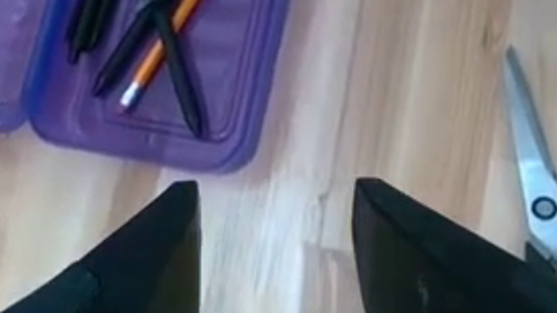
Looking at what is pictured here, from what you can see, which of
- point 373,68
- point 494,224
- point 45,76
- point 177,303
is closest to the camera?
point 177,303

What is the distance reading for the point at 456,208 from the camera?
0.336 metres

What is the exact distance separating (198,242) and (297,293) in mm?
261

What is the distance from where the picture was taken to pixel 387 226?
9.1cm

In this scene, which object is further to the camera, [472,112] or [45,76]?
[45,76]

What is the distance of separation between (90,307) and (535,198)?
0.293 metres

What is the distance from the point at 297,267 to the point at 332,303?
0.082 feet

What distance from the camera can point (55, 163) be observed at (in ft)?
1.318

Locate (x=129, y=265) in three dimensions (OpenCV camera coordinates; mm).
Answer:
(-17, 12, 75)

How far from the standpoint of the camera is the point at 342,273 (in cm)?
34.5

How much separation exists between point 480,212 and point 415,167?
0.037 m

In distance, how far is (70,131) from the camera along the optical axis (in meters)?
0.394

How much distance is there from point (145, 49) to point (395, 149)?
161mm

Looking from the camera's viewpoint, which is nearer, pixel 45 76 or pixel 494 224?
pixel 494 224

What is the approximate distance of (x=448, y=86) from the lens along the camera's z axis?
34.6 cm

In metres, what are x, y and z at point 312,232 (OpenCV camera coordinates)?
(0.017, 0.039, 0.352)

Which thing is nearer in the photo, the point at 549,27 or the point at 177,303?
the point at 177,303

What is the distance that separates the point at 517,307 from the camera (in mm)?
68

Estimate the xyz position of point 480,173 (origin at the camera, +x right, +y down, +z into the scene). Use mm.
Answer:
(99, 8, 335)

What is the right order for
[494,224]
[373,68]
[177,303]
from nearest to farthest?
[177,303], [494,224], [373,68]

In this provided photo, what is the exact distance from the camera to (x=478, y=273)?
76 millimetres

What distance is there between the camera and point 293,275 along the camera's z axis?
1.153ft

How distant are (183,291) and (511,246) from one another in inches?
10.69
